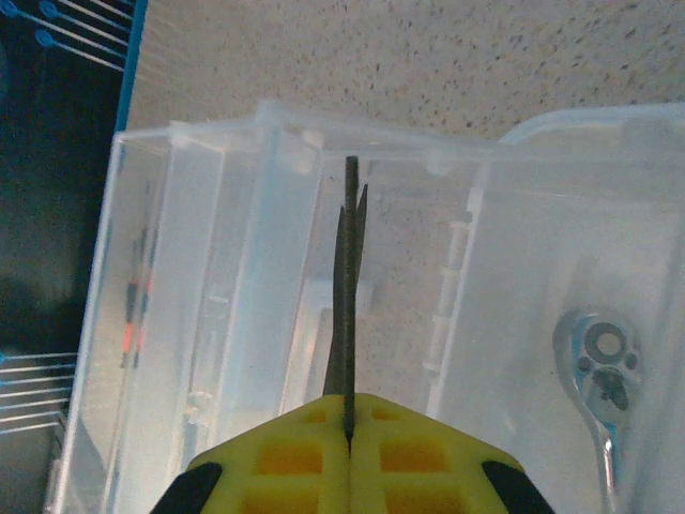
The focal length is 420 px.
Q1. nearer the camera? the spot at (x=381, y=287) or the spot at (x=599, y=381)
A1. The spot at (x=599, y=381)

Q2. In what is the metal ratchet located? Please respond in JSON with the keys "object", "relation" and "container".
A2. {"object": "ratchet", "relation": "in", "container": "clear plastic bin"}

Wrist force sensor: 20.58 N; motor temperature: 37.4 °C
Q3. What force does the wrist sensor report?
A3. The wrist sensor reports a force of 20.58 N.

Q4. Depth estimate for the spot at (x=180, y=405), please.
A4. Approx. 15.9 cm

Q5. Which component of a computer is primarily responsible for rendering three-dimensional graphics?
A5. The graphics processing unit (GPU)

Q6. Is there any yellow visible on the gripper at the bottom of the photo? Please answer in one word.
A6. Yes

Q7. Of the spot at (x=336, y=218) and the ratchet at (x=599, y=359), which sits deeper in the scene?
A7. The spot at (x=336, y=218)

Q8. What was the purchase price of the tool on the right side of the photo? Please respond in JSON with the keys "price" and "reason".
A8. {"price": null, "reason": "The price cannot be determined from the photo."}

